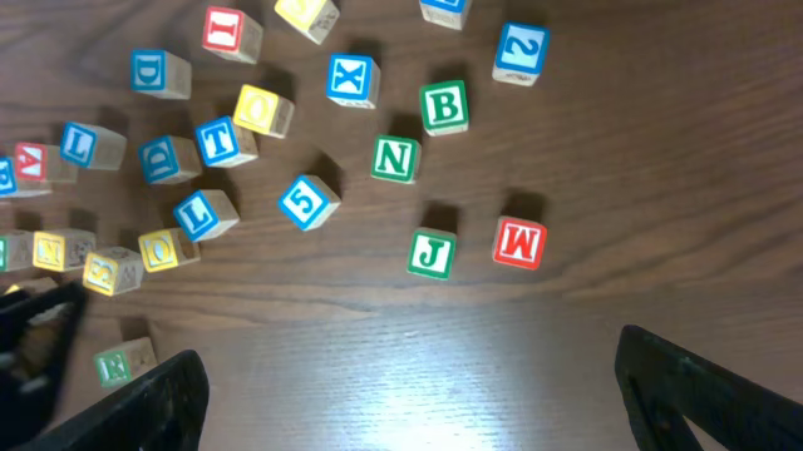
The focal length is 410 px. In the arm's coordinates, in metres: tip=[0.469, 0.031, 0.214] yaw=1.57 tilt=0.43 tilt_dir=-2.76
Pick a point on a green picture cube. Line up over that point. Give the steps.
Green picture cube: at (444, 104)
Where the gripper would land: (444, 265)
Gap right in the picture ≈ -0.001 m
Gap up in the picture ≈ 0.109 m
Picture right, in the arm's axes = (cos(yaw), sin(yaw)) = (cos(1.57), sin(1.57)) = (0.001, 1.000)
Picture up, in the arm's axes = (-sin(yaw), cos(yaw)) = (-1.000, 0.001)
Move = gap right × picture right + gap up × picture up = -0.001 × (0.001, 1.000) + 0.109 × (-1.000, 0.001) = (-0.109, -0.001) m
Target = tip + move = (0.469, 0.031) + (-0.109, -0.001) = (0.360, 0.030) m
Length of the move = √((-0.109)² + (-0.001)²) = 0.109 m
Lined up already (within 0.02 m)? 0.109 ≥ 0.02, so no
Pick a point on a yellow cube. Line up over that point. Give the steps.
Yellow cube: at (168, 249)
Where the gripper would land: (444, 265)
Gap right in the picture ≈ -0.215 m
Gap up in the picture ≈ 0.005 m
Picture right, in the arm's axes = (cos(yaw), sin(yaw)) = (cos(1.57), sin(1.57)) = (0.001, 1.000)
Picture up, in the arm's axes = (-sin(yaw), cos(yaw)) = (-1.000, 0.001)
Move = gap right × picture right + gap up × picture up = -0.215 × (0.001, 1.000) + 0.005 × (-1.000, 0.001) = (-0.005, -0.215) m
Target = tip + move = (0.469, 0.031) + (-0.005, -0.215) = (0.464, -0.184) m
Length of the move = √((-0.005)² + (-0.215)²) = 0.215 m
Lined up already (within 0.02 m)? 0.215 ≥ 0.02, so no
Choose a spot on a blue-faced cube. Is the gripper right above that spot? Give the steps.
Blue-faced cube: at (310, 201)
Where the gripper would land: (444, 265)
Gap right in the picture ≈ -0.097 m
Gap up in the picture ≈ 0.044 m
Picture right, in the arm's axes = (cos(yaw), sin(yaw)) = (cos(1.57), sin(1.57)) = (0.001, 1.000)
Picture up, in the arm's axes = (-sin(yaw), cos(yaw)) = (-1.000, 0.001)
Move = gap right × picture right + gap up × picture up = -0.097 × (0.001, 1.000) + 0.044 × (-1.000, 0.001) = (-0.044, -0.097) m
Target = tip + move = (0.469, 0.031) + (-0.044, -0.097) = (0.425, -0.066) m
Length of the move = √((-0.044)² + (-0.097)²) = 0.107 m
Lined up (within 0.02 m)? 0.107 ≥ 0.02, so no
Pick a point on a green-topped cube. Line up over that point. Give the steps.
Green-topped cube: at (397, 150)
Where the gripper would land: (444, 265)
Gap right in the picture ≈ -0.033 m
Gap up in the picture ≈ 0.079 m
Picture right, in the arm's axes = (cos(yaw), sin(yaw)) = (cos(1.57), sin(1.57)) = (0.001, 1.000)
Picture up, in the arm's axes = (-sin(yaw), cos(yaw)) = (-1.000, 0.001)
Move = gap right × picture right + gap up × picture up = -0.033 × (0.001, 1.000) + 0.079 × (-1.000, 0.001) = (-0.079, -0.033) m
Target = tip + move = (0.469, 0.031) + (-0.079, -0.033) = (0.390, -0.002) m
Length of the move = √((-0.079)² + (-0.033)²) = 0.086 m
Lined up already (within 0.02 m)? 0.086 ≥ 0.02, so no
